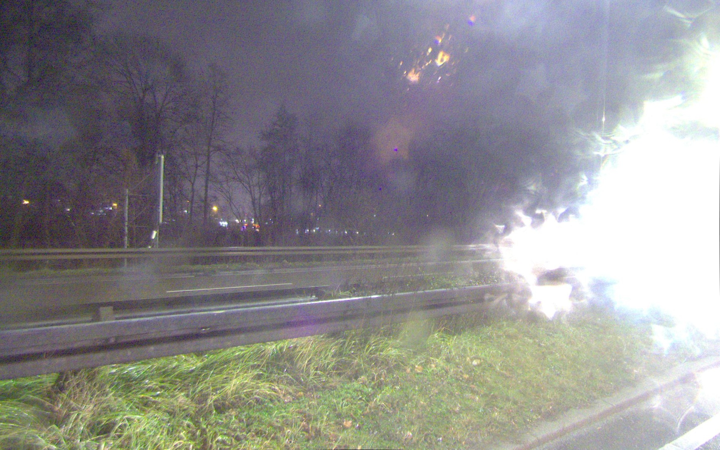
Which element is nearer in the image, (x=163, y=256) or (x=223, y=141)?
(x=163, y=256)

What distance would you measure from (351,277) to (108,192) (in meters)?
11.7

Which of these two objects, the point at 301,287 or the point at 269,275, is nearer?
the point at 301,287

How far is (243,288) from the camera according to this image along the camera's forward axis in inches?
329

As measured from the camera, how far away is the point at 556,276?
5252 mm

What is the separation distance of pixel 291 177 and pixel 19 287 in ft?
106

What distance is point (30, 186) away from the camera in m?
15.6

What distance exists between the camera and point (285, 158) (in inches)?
1573

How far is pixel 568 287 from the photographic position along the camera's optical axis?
18.0ft

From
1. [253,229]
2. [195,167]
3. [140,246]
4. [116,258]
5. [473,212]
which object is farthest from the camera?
[195,167]

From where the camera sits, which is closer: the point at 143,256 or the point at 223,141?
the point at 143,256

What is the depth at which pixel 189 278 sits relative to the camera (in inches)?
397

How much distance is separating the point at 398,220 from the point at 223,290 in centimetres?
1499

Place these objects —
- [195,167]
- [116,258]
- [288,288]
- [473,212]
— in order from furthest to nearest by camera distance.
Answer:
[195,167] > [473,212] > [116,258] > [288,288]

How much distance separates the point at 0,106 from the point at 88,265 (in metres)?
9.70

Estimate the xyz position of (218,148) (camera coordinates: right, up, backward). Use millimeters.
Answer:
(-16293, 8537, -41586)

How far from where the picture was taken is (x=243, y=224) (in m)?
17.5

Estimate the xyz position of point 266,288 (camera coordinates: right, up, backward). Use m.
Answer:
(-2.21, -1.33, -8.44)

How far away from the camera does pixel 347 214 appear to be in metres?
25.3

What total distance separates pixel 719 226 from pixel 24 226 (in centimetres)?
10857

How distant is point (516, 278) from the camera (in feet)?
15.8

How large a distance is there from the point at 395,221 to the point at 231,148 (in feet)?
86.0

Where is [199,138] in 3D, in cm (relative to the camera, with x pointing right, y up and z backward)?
(-1650, 864, -3732)
